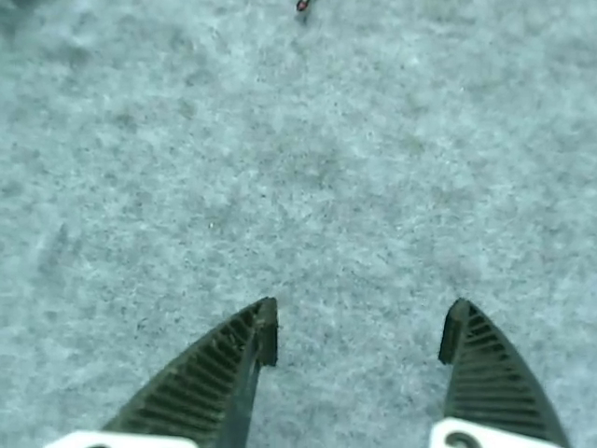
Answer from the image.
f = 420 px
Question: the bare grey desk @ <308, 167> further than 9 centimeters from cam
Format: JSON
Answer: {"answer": true}

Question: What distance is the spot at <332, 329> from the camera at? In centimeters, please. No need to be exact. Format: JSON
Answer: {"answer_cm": 13}

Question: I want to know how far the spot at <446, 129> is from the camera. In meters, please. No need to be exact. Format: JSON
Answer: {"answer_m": 0.14}

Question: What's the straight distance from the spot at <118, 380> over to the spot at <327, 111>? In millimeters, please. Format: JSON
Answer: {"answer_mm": 107}

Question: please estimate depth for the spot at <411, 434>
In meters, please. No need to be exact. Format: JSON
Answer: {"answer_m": 0.13}

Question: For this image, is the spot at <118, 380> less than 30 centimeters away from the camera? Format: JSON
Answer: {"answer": true}

